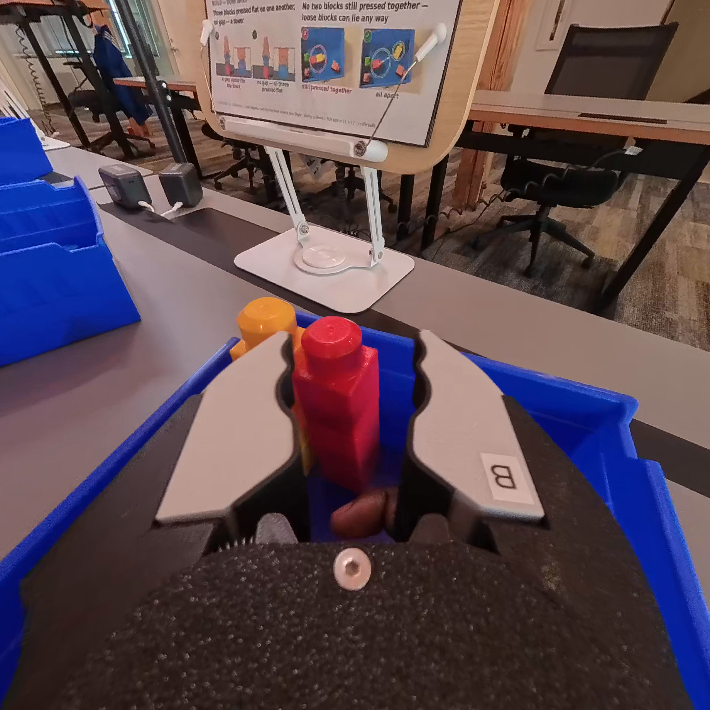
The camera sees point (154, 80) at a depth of 642 millimeters.
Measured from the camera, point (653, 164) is 1023 millimeters away.
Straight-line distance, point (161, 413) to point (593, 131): 1464 millimeters.
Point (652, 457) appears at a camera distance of 238 millimeters.
